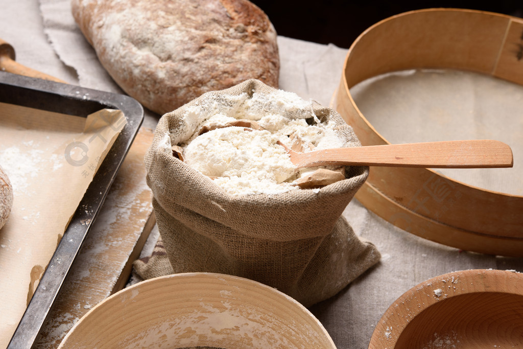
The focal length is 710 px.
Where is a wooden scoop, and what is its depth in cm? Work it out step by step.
Position in the image: (413, 155)
Edge pixels: (290, 157), (510, 154)
Span in pixels = sqrt((510 - 290)^2 + (157 - 154)^2) = 220 px
Physical span ≈ 16.4 cm
Distance = focal length * physical span / span in pixels = 710 * 16.4 / 220 = 52.9 cm
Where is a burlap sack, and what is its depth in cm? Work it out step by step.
Position in the image: (257, 220)
Edge pixels: (145, 161), (365, 269)
Span in pixels = sqrt((365 - 145)^2 + (269 - 161)^2) = 245 px
Physical span ≈ 19.4 cm
Distance = focal length * physical span / span in pixels = 710 * 19.4 / 245 = 56.2 cm
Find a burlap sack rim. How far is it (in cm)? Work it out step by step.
Position in the image: (255, 196)
Edge pixels: (153, 140), (368, 173)
Span in pixels = sqrt((368 - 153)^2 + (173 - 140)^2) = 218 px
Physical span ≈ 16.3 cm
Distance = focal length * physical span / span in pixels = 710 * 16.3 / 218 = 53.1 cm
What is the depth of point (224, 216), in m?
0.528
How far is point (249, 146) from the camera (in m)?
0.569
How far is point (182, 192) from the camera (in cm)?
53.3
